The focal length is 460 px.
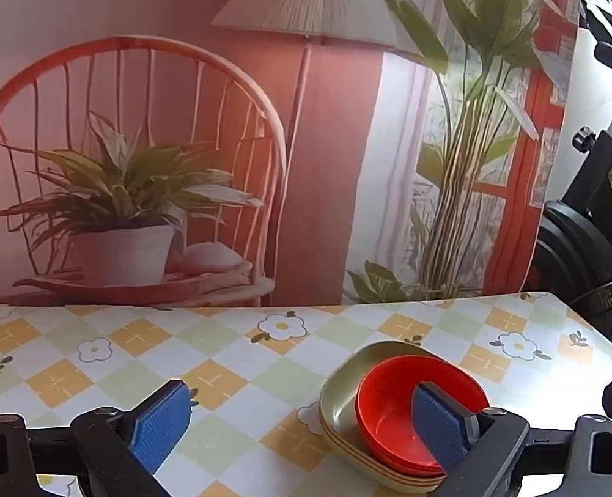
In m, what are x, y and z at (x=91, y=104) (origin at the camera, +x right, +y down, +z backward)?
(-0.239, -0.166, -0.456)

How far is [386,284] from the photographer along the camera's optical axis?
0.757 metres

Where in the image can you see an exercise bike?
[608, 244]

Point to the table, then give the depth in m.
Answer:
(64,373), 0.422 m

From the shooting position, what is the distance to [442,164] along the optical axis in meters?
0.684

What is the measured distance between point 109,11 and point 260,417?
0.446 metres

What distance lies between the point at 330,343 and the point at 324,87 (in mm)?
316

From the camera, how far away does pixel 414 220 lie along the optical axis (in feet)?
2.355

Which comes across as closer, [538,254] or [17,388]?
[17,388]

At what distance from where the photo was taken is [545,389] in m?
0.477

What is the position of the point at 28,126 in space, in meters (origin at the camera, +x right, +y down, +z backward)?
(-0.312, -0.143, -0.436)

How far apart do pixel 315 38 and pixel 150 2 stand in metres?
0.199

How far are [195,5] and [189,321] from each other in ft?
1.207

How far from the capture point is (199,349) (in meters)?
0.489

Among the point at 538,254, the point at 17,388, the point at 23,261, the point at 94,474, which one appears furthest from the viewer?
the point at 538,254

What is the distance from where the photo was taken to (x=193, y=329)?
1.700 ft

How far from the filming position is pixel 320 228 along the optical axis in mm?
675

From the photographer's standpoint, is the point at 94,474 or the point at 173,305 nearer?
the point at 94,474

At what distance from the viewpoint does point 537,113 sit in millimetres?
690
